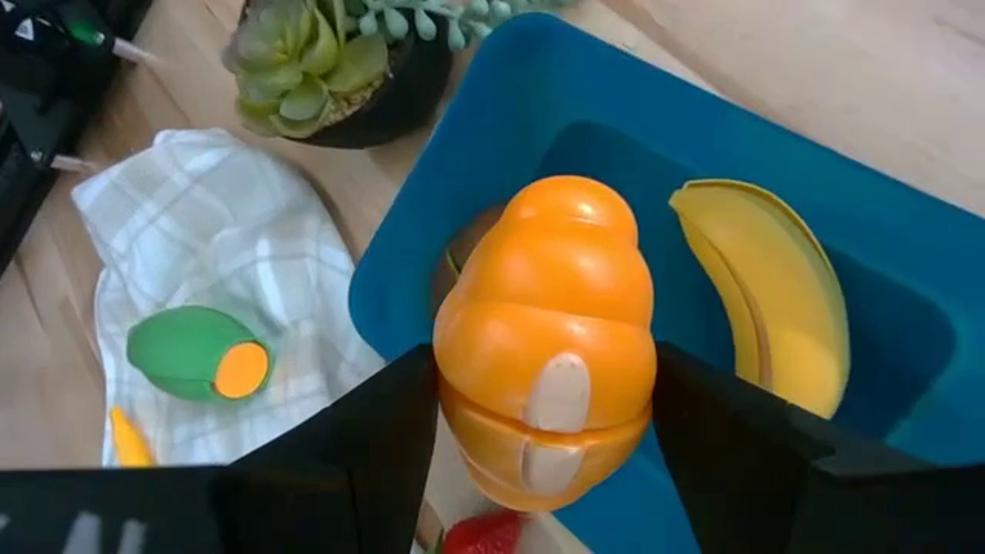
Operator: which way does the red strawberry at 487,533 move in the image to get to the yellow banana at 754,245, up or down?
Options: up | down
Robot: up
Operator: In this image, should the gripper shift left or right to widen the gap between itself and the yellow banana?
Options: right | left
Robot: left
Operator: Left or right: which way does the red strawberry at 487,533 travel to reach the yellow banana in this shot?
Options: right | left
Robot: right
Operator: Say the robot moves its gripper 78 mm forward in the direction it's pointing. Would the fingertips end up short of where they'd be level with the yellow banana?
Options: Yes | No
Robot: No
Operator: Is 100 mm of forward travel enough to carry the fingertips beyond the point where they line up with the red strawberry at 487,533?
Options: Yes | No
Robot: Yes
